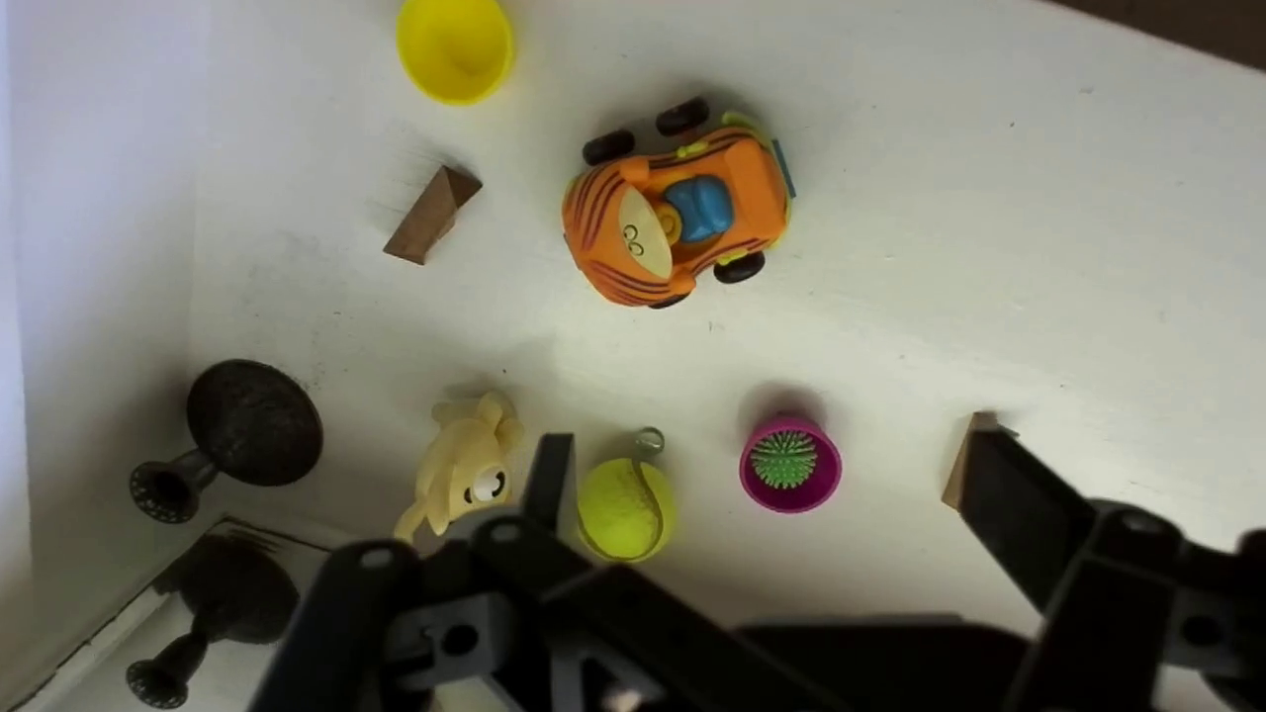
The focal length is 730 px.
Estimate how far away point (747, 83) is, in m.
0.379
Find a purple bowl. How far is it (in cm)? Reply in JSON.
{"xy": [822, 481], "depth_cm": 43.8}
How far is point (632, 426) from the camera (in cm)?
46.7
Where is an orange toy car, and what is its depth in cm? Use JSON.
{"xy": [681, 212], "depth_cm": 36.1}
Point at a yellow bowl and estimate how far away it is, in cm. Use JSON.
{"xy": [456, 48], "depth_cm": 38.5}
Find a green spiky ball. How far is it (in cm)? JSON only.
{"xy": [784, 457], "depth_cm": 44.4}
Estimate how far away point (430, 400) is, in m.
0.478
